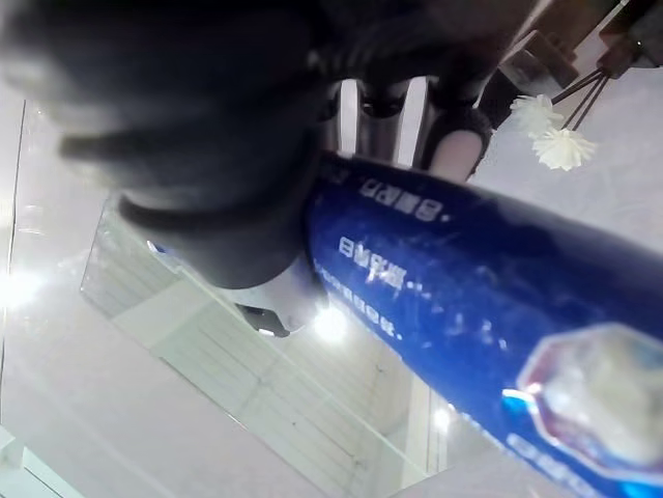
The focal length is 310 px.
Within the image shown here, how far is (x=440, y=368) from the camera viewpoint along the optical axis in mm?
57

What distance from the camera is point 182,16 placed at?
0.04 metres

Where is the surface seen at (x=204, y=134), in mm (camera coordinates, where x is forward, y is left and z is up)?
(49, 19, 20)

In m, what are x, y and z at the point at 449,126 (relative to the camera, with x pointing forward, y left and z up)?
(0.090, -0.036, 0.039)

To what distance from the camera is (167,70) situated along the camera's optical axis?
0.04 m

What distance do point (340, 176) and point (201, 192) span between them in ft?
0.11

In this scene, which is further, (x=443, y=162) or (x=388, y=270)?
(x=443, y=162)

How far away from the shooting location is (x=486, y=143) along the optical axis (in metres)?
0.09

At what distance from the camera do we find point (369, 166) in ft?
0.24

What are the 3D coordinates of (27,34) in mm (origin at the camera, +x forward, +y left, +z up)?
(37, 36, 28)

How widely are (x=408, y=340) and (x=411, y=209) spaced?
1.03 inches

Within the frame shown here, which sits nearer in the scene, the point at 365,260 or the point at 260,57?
the point at 260,57

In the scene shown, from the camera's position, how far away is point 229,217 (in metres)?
0.06

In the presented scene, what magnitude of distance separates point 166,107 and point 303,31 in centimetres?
2.4

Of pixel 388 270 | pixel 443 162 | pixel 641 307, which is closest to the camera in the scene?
pixel 641 307

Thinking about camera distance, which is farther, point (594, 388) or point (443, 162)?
point (443, 162)

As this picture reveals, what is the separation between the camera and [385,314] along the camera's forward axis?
64 millimetres

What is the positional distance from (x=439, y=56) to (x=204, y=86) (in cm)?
4.8

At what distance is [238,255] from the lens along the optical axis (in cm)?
7.3

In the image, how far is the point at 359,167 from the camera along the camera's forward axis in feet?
0.25

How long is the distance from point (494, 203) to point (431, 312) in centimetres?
2.3

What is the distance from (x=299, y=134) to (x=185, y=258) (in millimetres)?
38

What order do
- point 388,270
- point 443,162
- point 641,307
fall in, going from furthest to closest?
point 443,162
point 388,270
point 641,307
